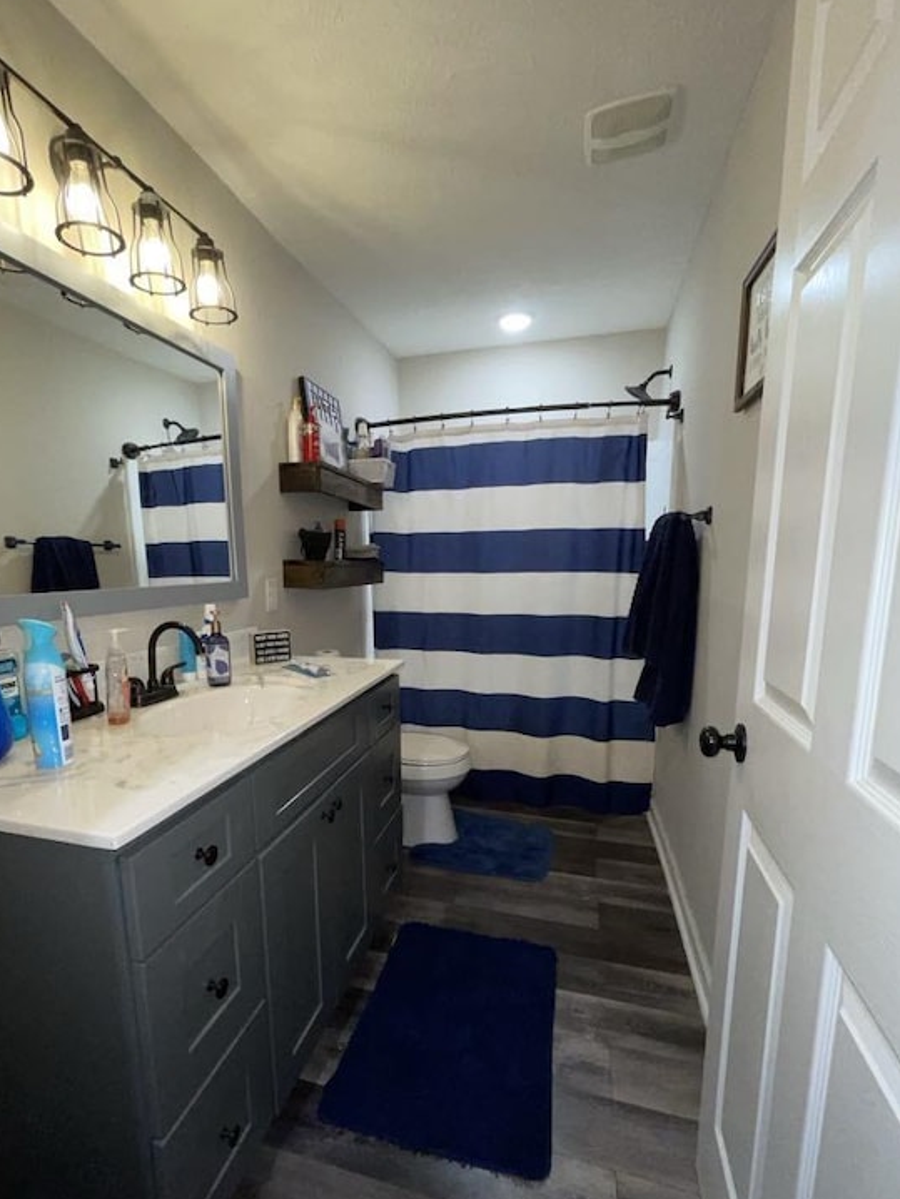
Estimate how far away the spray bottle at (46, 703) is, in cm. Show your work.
Edge pixels: (36, 619), (54, 770)
Physical size: about 25.9 cm
Apparent size = sqrt((54 - 36)^2 + (770 - 619)^2) = 152 px
Focal length: about 580 px
Depth = focal length * physical size / apparent size = 580 * 25.9 / 152 = 98.8 cm
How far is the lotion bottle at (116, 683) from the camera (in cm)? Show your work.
Edge pixels: (116, 629), (118, 725)
Physical size: about 21.0 cm
Apparent size = sqrt((118 - 116)^2 + (725 - 629)^2) = 96 px
Depth = focal length * physical size / apparent size = 580 * 21.0 / 96 = 126.9 cm
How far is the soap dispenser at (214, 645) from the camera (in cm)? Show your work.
Edge pixels: (209, 604), (221, 687)
Physical size: about 23.3 cm
Apparent size = sqrt((221 - 209)^2 + (687 - 604)^2) = 84 px
Depth = focal length * physical size / apparent size = 580 * 23.3 / 84 = 160.9 cm
